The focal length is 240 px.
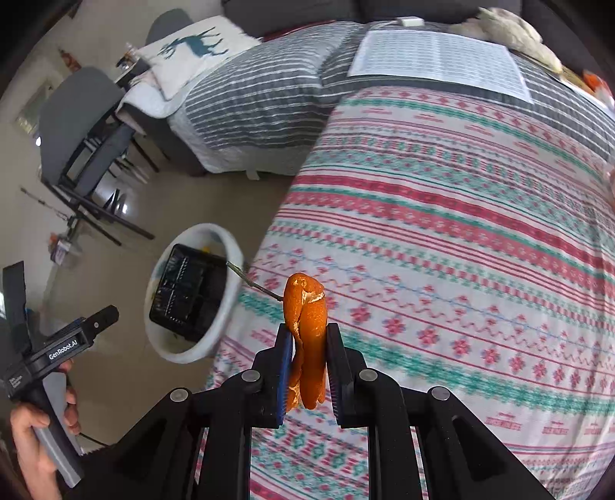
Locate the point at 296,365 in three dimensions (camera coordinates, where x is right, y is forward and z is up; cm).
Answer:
(-0.6, 10.4, -4.4)

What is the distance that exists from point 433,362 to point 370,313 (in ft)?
0.208

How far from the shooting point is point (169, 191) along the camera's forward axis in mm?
974

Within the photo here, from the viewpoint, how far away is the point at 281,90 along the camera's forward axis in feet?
1.192

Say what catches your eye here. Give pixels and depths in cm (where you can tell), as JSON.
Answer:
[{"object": "white printed sheet", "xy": [438, 62]}, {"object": "bedspread", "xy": [461, 239], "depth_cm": 17.3}, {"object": "bin", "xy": [230, 300], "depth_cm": 23.0}, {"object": "crumpled cloth", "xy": [511, 30]}, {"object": "orange peel", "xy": [305, 307], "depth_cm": 10.8}]

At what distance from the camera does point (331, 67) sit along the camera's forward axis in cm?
31.3

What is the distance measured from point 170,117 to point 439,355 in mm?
824

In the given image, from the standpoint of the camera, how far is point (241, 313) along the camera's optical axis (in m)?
0.218

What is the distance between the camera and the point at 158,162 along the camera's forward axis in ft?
3.969

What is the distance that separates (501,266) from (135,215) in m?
1.466

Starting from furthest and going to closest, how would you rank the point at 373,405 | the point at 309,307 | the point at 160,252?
the point at 160,252, the point at 309,307, the point at 373,405

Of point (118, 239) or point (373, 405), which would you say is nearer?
point (373, 405)

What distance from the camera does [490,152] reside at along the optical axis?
18.8 cm

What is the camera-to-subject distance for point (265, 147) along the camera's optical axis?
537 mm

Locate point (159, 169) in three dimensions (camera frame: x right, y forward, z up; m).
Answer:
(-0.915, 1.143, 0.617)

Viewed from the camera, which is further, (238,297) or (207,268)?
(207,268)

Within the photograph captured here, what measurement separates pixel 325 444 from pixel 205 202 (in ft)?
2.865

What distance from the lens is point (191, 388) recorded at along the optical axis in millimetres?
550
